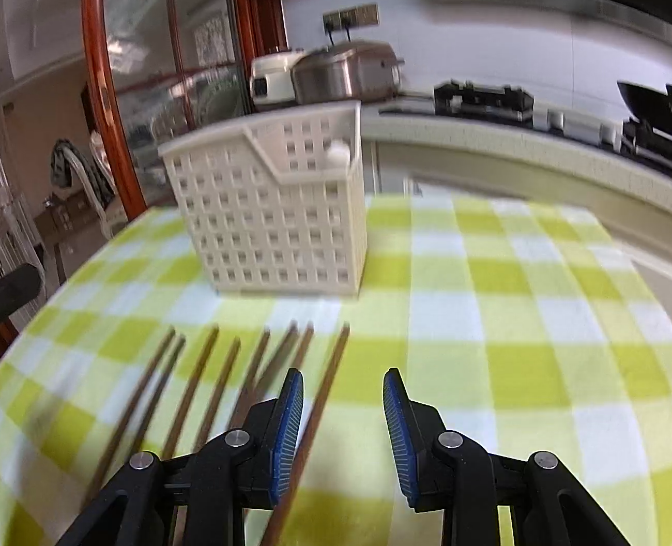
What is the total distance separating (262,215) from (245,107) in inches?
54.30

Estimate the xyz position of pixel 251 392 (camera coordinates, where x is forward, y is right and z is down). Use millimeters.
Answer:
(195, -56, 78)

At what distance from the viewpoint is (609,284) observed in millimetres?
238

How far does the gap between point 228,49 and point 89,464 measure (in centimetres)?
157.0

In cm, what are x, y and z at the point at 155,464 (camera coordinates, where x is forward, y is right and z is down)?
(5.8, -4.4, 4.5)

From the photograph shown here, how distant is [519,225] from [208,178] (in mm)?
345

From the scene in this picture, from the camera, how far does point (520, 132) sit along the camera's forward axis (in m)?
0.39

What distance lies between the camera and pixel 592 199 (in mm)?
355

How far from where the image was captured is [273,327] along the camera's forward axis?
0.812ft

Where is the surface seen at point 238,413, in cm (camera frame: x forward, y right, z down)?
(18.1, -6.2, 8.8)

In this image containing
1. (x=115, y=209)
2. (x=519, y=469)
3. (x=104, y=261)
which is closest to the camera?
(x=519, y=469)

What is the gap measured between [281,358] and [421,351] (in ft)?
0.32

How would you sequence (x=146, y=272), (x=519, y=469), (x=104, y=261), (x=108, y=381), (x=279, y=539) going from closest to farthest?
(x=519, y=469) < (x=279, y=539) < (x=108, y=381) < (x=146, y=272) < (x=104, y=261)

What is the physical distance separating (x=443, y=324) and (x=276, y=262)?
14.1 centimetres

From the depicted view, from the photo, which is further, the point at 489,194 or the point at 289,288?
the point at 489,194

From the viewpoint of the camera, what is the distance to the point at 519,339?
0.20 meters

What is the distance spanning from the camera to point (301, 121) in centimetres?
25.7

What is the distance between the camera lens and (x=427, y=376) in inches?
7.55

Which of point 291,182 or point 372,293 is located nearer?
point 291,182

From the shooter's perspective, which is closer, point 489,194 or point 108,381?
point 108,381

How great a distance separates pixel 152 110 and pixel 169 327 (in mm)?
1141

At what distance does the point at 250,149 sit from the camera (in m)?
0.20

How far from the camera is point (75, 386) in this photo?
20.8cm
